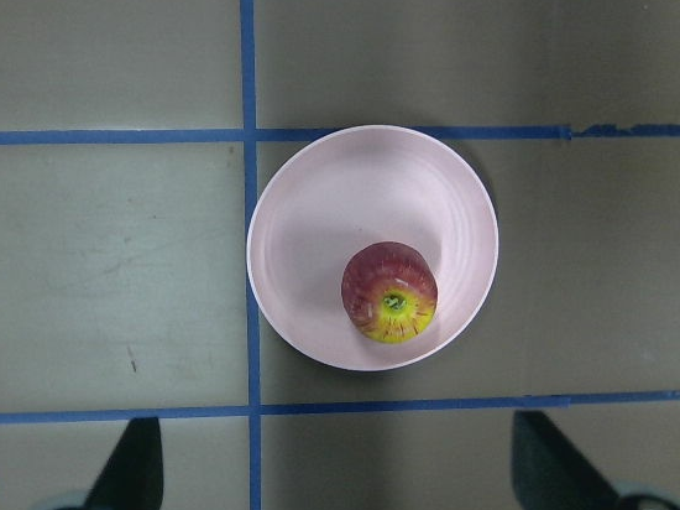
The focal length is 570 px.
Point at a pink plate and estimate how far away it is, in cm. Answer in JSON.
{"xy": [365, 186], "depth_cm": 46.4}
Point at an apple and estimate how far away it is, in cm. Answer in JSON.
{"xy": [390, 289], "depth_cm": 41.2}
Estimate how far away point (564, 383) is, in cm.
51.4
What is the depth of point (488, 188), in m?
0.472
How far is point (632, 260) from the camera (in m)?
0.491
